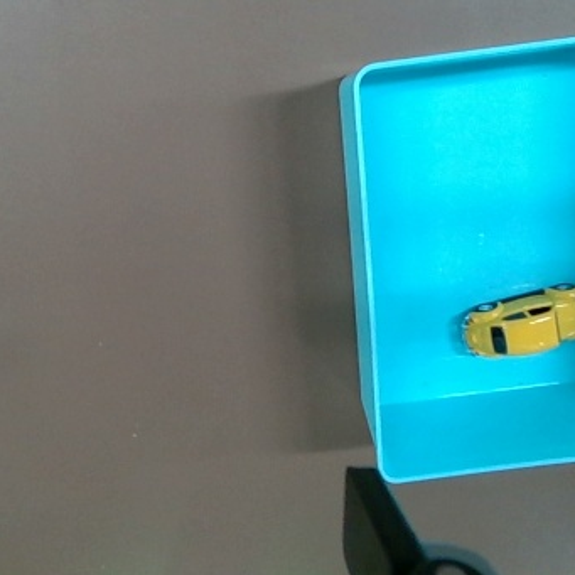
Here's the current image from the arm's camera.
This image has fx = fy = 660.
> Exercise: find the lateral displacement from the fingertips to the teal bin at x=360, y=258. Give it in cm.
13.4 cm right
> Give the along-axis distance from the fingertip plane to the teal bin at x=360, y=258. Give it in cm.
33.8 cm
